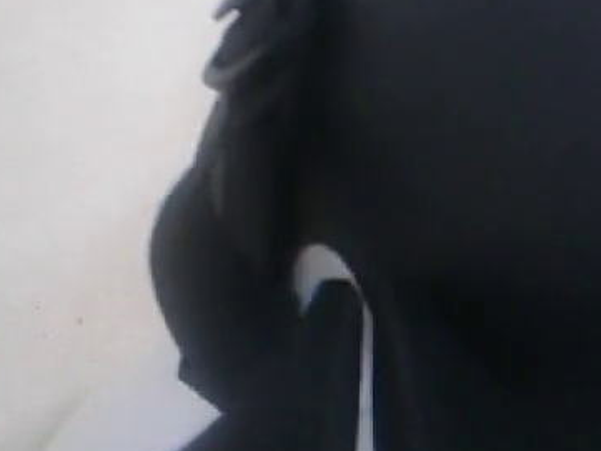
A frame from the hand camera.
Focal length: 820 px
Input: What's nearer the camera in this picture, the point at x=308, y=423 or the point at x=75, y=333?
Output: the point at x=308, y=423
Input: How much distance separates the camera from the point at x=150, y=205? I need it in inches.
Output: Somewhere near 18.1 inches.
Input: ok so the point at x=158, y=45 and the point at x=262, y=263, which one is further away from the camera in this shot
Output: The point at x=158, y=45 is more distant.
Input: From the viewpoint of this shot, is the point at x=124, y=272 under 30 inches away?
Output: Yes
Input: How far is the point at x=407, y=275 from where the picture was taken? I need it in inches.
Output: Estimated at 4.6 inches.
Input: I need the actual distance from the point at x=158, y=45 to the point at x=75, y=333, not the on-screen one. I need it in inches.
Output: My estimate is 7.4 inches.
